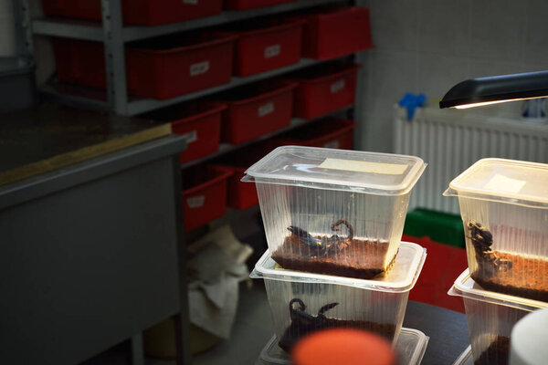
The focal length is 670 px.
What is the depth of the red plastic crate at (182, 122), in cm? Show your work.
Edge pixels: (144, 116), (222, 116)
Actual size ≈ 29.5 cm
Size in pixels = 222 − 144 = 78 px
Depth = focal length × actual size / size in pixels = 670 × 29.5 / 78 = 253.4 cm
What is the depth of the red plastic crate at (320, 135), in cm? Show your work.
Edge pixels: (275, 139), (353, 143)
Actual size ≈ 37.5 cm
Size in pixels = √((353 − 275)² + (143 − 139)²) = 78 px
Depth = focal length × actual size / size in pixels = 670 × 37.5 / 78 = 322.1 cm
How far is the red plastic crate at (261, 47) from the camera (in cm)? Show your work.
Edge pixels: (228, 30), (302, 30)
Actual size ≈ 29.3 cm
Size in pixels = 302 − 228 = 74 px
Depth = focal length × actual size / size in pixels = 670 × 29.3 / 74 = 265.3 cm
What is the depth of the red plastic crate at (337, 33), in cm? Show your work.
Edge pixels: (302, 39), (370, 27)
Actual size ≈ 30.5 cm
Size in pixels = √((370 − 302)² + (39 − 27)²) = 69 px
Depth = focal length × actual size / size in pixels = 670 × 30.5 / 69 = 296.2 cm
